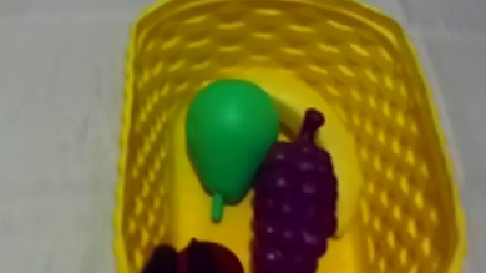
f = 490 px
1. Kindly provide the distance between the yellow basket at column 155, row 101 and the pear at column 228, row 138. Answer in centimetres. Roughly is fine. Answer in a sentence.
Measured in 3D, the distance from the yellow basket at column 155, row 101 to the pear at column 228, row 138 is 5 cm.
2. Could you tell me the width of the pear at column 228, row 138? Answer in centimetres. Roughly is fine. Answer in a sentence.
The span of the pear at column 228, row 138 from edge to edge is 6 cm.
